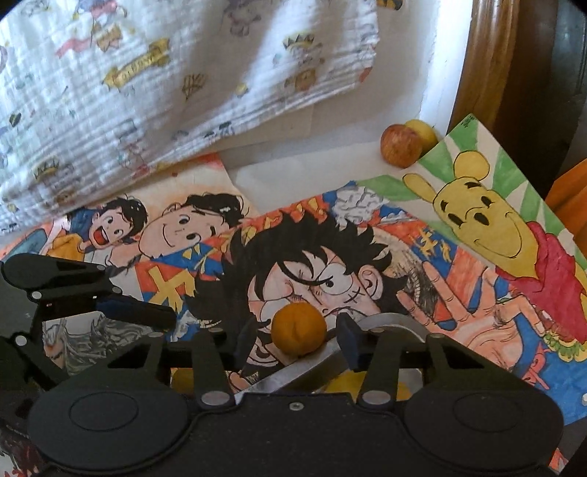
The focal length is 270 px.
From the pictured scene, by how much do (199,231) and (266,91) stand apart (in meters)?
0.17

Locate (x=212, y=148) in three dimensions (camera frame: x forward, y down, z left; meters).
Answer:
(0.305, -0.127, 0.102)

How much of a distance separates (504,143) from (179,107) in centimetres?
50.0

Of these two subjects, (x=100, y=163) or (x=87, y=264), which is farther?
(x=100, y=163)

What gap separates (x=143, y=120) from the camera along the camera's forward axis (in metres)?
0.22

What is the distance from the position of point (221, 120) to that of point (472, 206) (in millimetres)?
335

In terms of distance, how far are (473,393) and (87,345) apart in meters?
0.25

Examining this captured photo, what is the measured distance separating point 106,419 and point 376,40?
398mm

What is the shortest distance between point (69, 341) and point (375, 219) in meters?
0.32

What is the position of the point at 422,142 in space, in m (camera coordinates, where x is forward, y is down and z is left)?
(0.353, -0.164, -0.187)

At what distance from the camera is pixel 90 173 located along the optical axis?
22.7 cm

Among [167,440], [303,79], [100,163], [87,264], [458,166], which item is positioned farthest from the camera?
[458,166]

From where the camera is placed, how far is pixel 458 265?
217 mm

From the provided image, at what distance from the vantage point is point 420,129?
361 millimetres

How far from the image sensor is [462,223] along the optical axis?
0.951ft

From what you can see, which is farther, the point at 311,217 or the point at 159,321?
the point at 311,217

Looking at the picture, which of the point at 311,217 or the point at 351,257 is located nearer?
the point at 351,257

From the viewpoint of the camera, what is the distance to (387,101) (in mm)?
372

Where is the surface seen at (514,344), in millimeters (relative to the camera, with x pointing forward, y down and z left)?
(157, 73, -173)

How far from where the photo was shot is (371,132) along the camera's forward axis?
39.8cm

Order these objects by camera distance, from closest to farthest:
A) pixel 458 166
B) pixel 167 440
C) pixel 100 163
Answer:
pixel 167 440 < pixel 100 163 < pixel 458 166

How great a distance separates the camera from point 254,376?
171mm

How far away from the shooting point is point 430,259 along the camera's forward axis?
0.23m
